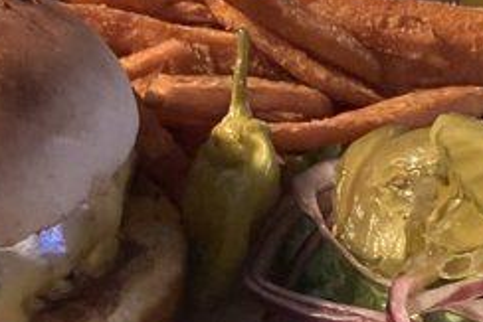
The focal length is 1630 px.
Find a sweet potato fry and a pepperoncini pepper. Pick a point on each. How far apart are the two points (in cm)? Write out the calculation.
Sweet potato fry: pixel (466, 24), depth ≈ 44.7 cm
Pepperoncini pepper: pixel (228, 190), depth ≈ 39.7 cm
Difference in the image plane ≈ 8.0 cm
Depth difference = 44.7 − 39.7 = 5.0 cm
Straight-line distance = √(difference in the image plane² + depth difference²) = √(8.0² + 5.0²) = 9.4 cm
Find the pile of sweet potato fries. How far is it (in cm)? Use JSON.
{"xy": [293, 46], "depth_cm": 44.1}
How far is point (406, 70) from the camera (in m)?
0.447
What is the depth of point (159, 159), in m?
0.419
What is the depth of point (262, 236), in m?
0.405
